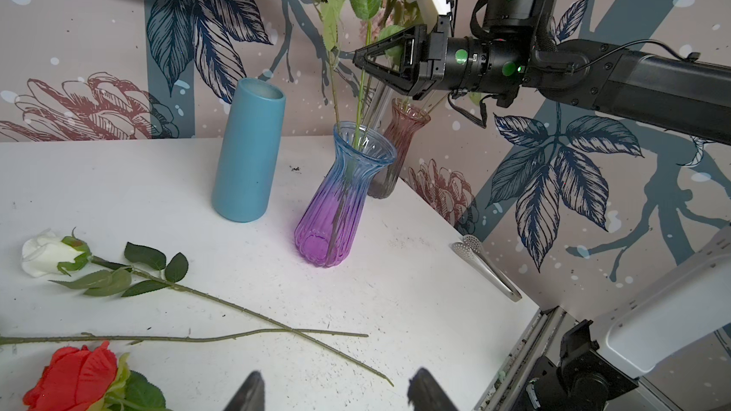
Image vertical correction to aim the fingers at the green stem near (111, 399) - down
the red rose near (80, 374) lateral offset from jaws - left by 9.0 inches
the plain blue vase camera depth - 18.1 inches
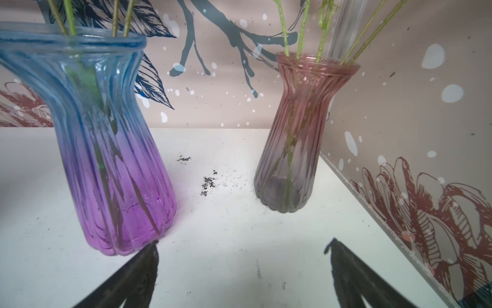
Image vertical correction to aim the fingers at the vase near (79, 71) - up
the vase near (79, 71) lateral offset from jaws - left by 4.2 inches
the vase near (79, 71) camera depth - 4.5 inches
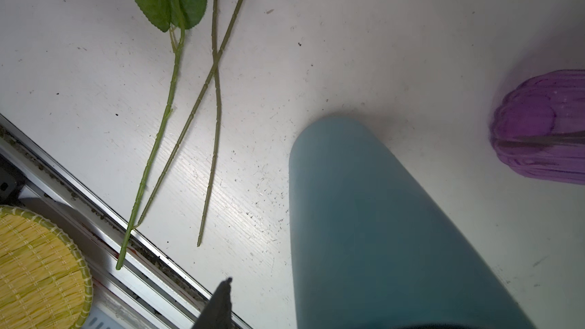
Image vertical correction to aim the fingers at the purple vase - up
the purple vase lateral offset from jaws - right by 10.1 inches
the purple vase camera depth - 8.4 inches
